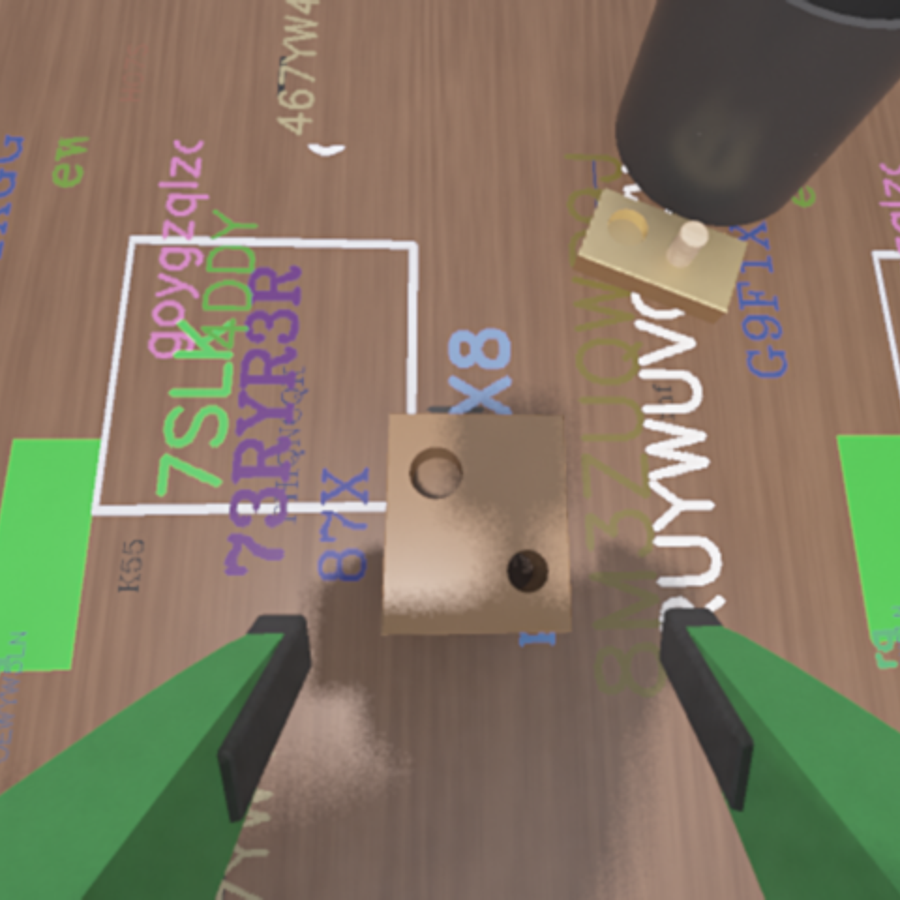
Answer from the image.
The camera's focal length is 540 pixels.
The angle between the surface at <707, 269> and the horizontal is 0 degrees.
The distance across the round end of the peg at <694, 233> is 11mm.
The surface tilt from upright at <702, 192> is 0 degrees.
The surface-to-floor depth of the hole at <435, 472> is 18mm.
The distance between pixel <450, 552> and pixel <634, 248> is 145mm.
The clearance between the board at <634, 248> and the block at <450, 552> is 75mm.
